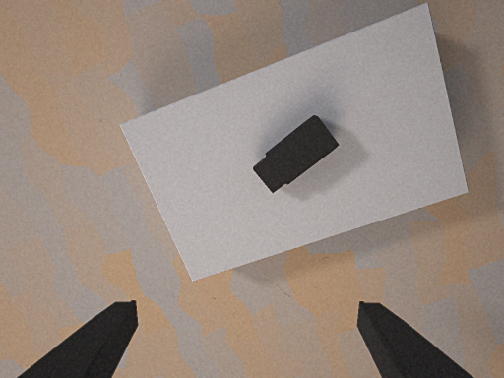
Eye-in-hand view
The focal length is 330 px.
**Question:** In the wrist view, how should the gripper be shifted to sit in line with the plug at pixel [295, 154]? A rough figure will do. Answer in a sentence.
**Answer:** To line the gripper up with the plug at pixel [295, 154], it should move 3 cm to the right and 4 cm up.

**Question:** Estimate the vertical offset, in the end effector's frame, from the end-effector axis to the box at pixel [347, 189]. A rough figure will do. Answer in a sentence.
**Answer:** Measured in the wrist cam image, the box at pixel [347, 189]'s vertical distance from the end effector's aim line is 2 cm up.

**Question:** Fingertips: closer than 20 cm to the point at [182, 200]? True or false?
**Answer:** True

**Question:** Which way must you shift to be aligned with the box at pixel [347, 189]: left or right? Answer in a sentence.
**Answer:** The lateral correction needed for the box at pixel [347, 189] is to the right.

